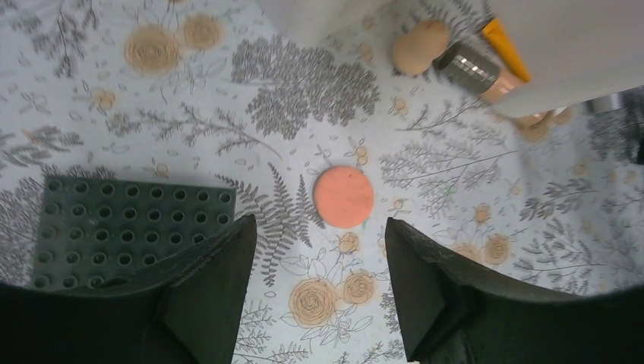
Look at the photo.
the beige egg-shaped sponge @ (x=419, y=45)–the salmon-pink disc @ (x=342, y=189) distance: 136 mm.
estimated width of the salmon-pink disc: 52 mm.
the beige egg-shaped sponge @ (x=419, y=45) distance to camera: 271 mm.
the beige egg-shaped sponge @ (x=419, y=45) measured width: 32 mm.
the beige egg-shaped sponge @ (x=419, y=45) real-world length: 51 mm.
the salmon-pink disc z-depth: 277 mm.
